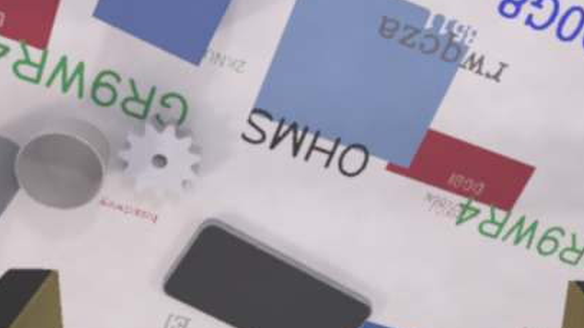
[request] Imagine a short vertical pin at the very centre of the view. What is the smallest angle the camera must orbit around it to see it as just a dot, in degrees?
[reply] roughly 26°
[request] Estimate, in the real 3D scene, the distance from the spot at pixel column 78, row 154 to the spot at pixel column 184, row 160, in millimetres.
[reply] roughly 75mm
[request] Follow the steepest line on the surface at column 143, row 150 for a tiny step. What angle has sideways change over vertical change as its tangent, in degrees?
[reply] roughly 90°
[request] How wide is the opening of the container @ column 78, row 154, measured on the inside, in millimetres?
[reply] roughly 54mm
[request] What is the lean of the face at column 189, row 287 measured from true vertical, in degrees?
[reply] roughly 90°
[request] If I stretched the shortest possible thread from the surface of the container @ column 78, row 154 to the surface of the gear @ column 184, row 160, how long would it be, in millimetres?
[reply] roughly 7mm
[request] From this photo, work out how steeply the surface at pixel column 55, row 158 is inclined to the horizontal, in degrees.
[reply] roughly 0°
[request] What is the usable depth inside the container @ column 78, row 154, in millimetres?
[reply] roughly 31mm
